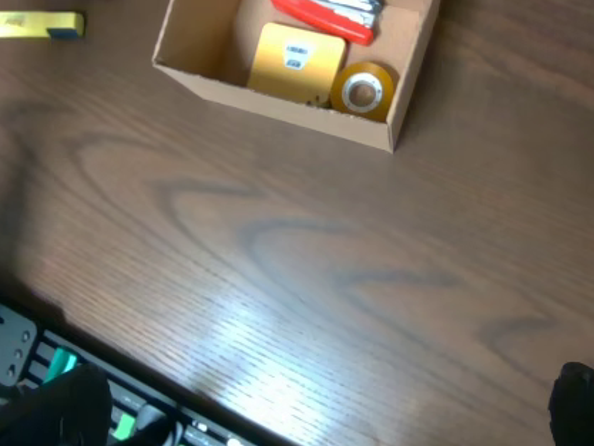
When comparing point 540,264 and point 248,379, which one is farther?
point 248,379

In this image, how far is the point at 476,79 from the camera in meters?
0.403

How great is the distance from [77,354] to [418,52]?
16.30 inches

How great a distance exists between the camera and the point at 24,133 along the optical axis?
50.0 centimetres

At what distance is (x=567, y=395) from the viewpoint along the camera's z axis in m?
0.085

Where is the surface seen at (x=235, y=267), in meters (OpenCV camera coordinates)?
(-0.057, 0.042, 0.444)

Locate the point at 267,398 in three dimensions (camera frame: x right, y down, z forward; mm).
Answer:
(-27, 164, 432)

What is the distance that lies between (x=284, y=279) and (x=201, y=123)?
0.172m

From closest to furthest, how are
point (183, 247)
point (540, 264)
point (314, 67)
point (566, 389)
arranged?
point (566, 389), point (540, 264), point (314, 67), point (183, 247)

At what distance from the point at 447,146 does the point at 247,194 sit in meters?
0.190

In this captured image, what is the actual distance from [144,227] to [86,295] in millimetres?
94

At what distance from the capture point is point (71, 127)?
0.488 meters

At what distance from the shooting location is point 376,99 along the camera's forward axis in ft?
1.326

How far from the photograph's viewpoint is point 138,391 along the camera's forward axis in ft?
1.455

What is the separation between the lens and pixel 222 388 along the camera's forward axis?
44.2 centimetres

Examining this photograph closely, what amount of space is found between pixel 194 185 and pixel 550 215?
0.326 metres

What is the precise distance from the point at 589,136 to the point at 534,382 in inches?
8.52

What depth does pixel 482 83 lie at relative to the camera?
401 millimetres

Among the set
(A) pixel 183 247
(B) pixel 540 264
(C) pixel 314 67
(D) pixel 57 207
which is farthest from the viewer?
(D) pixel 57 207

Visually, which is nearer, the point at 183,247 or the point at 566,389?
the point at 566,389

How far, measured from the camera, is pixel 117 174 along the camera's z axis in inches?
18.67

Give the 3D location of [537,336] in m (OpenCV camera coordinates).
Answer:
(0.207, 0.098, 0.383)
